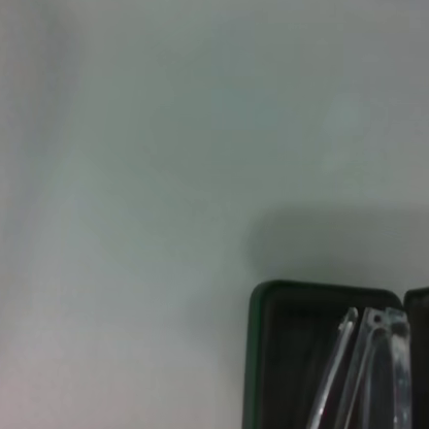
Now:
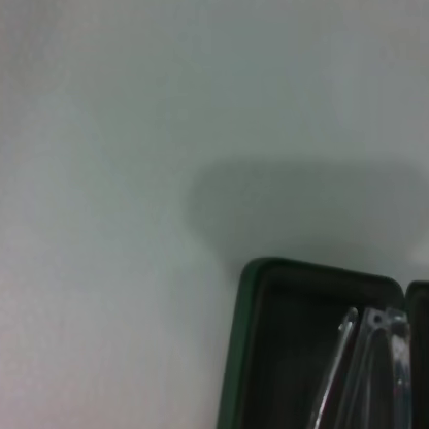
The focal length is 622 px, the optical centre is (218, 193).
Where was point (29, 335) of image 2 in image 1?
[58, 364]
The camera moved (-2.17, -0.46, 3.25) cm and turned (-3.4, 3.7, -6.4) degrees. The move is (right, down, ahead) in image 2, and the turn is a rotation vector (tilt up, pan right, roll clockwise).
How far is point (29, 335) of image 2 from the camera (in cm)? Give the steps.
Same point in image 1: (58, 364)
Lens distortion: small
Corrected for the turn = (58, 364) rotated by (3.4, -3.7, 6.4) degrees = (1, 307)
Parallax in x = 1 - 29 = -28 px
Pixels from centre = 1 - 218 = -217 px
Depth = (focal length * move right - pixels from centre * move ahead) / parallax = (622 * (-2.17) - (-217) * 3.25) / (-28) = (-1349.74 - (-705.25)) / (-28) = -644.49 / (-28) = 23.0 cm
